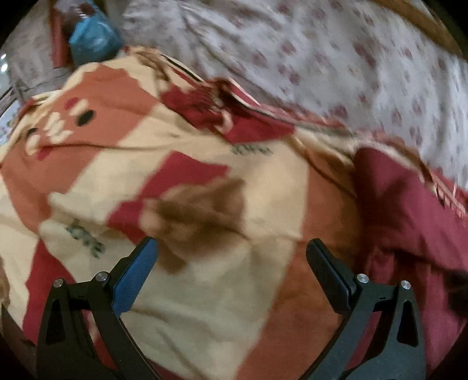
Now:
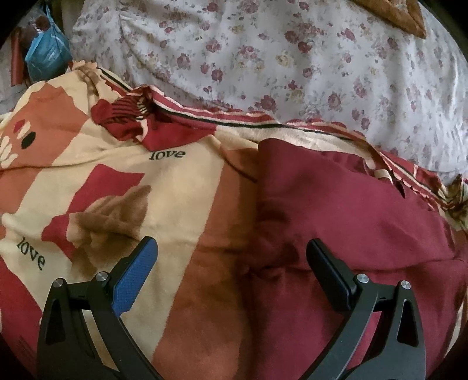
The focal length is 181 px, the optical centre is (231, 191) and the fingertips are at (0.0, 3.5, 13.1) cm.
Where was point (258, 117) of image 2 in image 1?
[332, 124]
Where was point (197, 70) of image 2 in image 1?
[274, 69]
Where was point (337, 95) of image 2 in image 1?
[398, 111]
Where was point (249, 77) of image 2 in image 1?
[324, 84]
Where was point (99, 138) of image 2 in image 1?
[172, 124]
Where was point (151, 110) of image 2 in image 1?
[226, 103]
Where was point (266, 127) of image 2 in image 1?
[339, 134]
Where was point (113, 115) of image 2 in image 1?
[190, 102]
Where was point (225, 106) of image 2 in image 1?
[302, 109]
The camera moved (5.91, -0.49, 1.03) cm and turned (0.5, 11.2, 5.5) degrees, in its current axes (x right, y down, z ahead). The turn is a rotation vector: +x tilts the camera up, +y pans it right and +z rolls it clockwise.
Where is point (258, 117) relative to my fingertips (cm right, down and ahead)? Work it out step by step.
Same point in image 1: (332, 124)
Lens distortion: too large to triangulate
Estimated depth ≈ 25.4 cm
Right of the camera ≈ 4.0 cm
Down from the camera ≈ -11.0 cm
From the fingertips = (right, down, depth) − fingertips = (4.0, -11.0, 25.4) − (0.0, 3.5, 13.1) = (4.0, -14.5, 12.3) cm
Between the fingers? no
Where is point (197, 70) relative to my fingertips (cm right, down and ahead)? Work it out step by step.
Same point in image 1: (274, 69)
Lens distortion: too large to triangulate
Estimated depth ≈ 24.7 cm
Right of the camera ≈ -5.6 cm
Down from the camera ≈ -20.2 cm
From the fingertips = (right, down, depth) − fingertips = (-5.6, -20.2, 24.7) − (0.0, 3.5, 13.1) = (-5.6, -23.7, 11.6) cm
Between the fingers? no
